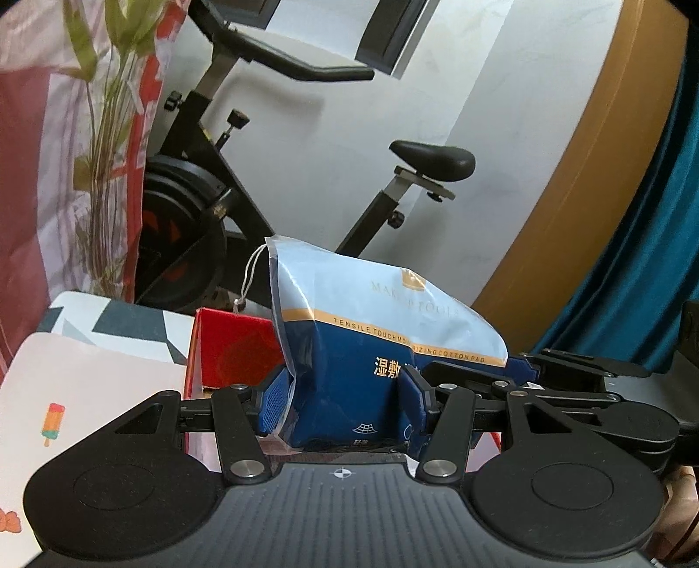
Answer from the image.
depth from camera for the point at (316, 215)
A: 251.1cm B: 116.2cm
B
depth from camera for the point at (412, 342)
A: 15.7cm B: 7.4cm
A
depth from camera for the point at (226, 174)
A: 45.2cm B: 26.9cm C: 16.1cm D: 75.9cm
D
